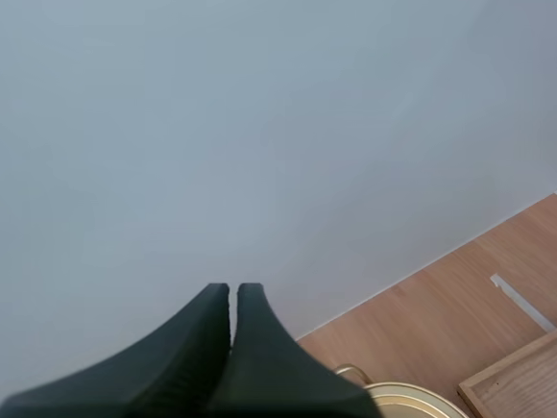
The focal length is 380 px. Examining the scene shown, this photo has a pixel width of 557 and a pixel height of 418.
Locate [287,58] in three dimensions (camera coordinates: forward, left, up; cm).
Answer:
(27.0, -0.7, 11.0)

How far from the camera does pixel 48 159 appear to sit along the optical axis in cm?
24.8

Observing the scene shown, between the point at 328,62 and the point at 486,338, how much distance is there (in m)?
0.373

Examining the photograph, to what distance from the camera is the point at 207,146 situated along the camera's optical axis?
0.947ft

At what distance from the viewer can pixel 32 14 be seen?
0.200 m

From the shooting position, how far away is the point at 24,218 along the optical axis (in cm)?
26.7

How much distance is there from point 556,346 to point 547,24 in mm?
332

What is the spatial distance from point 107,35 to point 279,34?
0.112 m

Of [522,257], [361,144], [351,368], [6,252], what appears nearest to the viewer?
[6,252]

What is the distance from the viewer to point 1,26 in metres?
0.197

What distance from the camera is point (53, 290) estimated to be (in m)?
0.314

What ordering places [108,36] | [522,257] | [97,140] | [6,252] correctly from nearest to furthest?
[108,36] < [97,140] < [6,252] < [522,257]

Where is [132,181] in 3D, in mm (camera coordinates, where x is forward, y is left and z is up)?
(282, 111, 21)

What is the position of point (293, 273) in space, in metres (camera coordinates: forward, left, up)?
(0.425, -0.017, -0.073)

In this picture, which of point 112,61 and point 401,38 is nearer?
point 112,61

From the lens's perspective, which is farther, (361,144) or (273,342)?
(361,144)

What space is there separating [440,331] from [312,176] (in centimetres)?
27.5

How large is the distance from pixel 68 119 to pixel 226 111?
106mm

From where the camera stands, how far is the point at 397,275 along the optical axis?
51.6cm

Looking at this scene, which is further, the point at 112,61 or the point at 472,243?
the point at 472,243

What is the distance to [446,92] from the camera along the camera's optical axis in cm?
34.9

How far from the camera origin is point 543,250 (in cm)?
48.8

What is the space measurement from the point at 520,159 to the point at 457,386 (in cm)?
28.1
